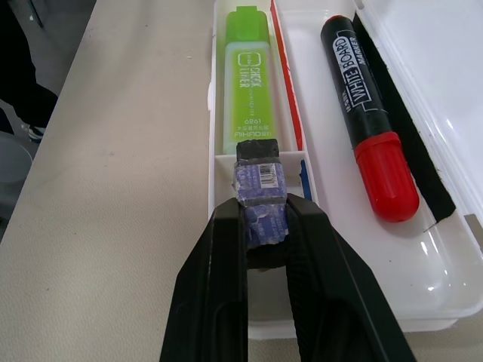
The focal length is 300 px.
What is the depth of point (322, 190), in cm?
12.8
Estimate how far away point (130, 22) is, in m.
0.202
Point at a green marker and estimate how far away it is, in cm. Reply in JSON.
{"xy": [249, 105], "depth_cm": 12.9}
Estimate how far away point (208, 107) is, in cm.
15.7
